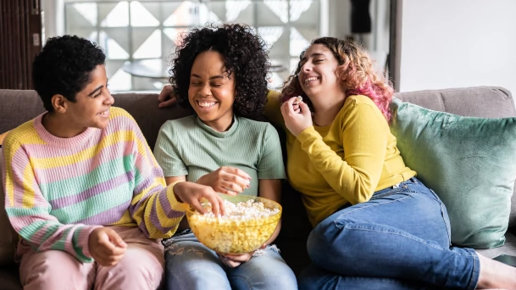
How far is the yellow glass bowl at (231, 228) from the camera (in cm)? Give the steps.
Edges: (186, 218), (280, 218)
Actual span ≈ 23.2 cm
Span in the image = 280 - 186 = 94 px
Focal length ≈ 720 px
Distance = focal length · actual span / span in the image = 720 · 23.2 / 94 = 177.7 cm
